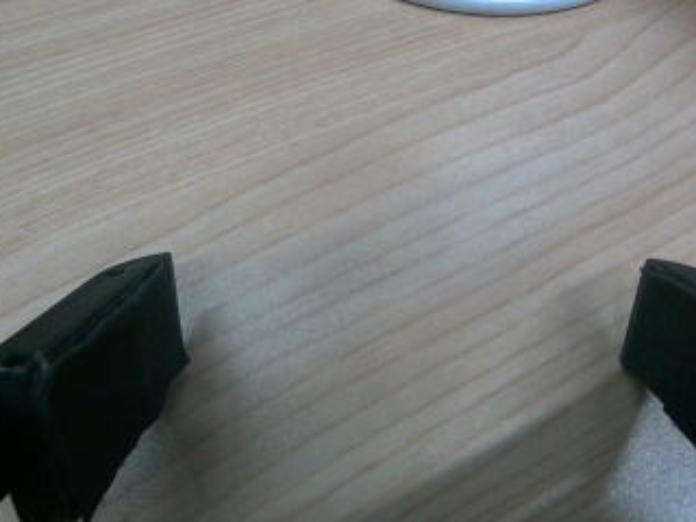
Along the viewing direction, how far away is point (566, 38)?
13.5 cm
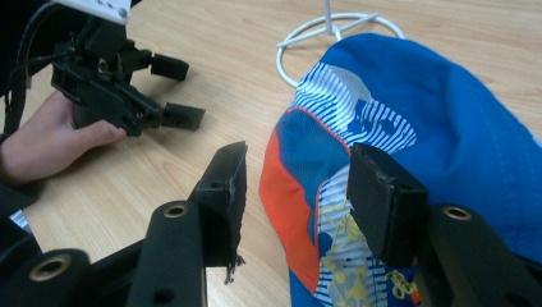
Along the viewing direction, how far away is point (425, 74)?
12.9 cm
